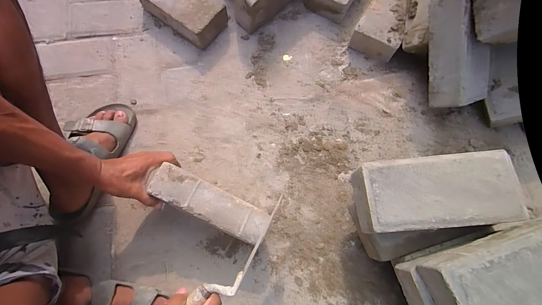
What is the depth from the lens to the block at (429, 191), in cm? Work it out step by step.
Opposite edges: (353, 200), (520, 184)
Real size across the view ~ 25.2 cm
Size in the image = sqrt((520 - 353)**2 + (200 - 184)**2) = 168 px
Focal length ~ 260 px
Depth = focal length * real size / size in the image = 260 * 25.2 / 168 = 39.0 cm
